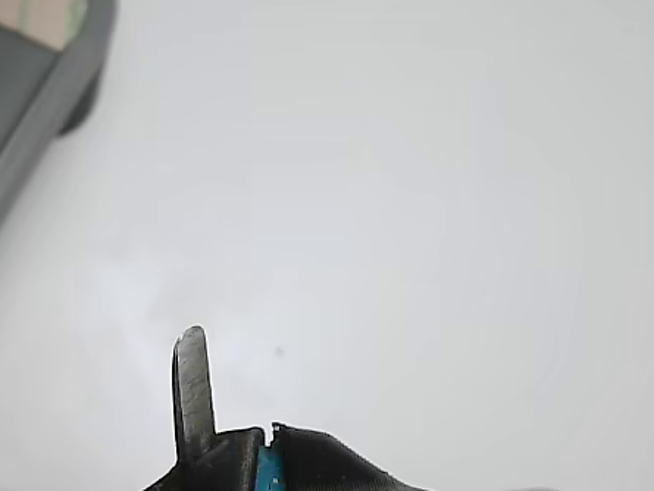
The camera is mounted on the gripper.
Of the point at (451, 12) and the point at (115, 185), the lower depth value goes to the point at (115, 185).
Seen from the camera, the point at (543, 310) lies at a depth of 356 mm.
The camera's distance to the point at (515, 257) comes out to 358 mm.
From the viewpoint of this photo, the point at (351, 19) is 367 mm away.
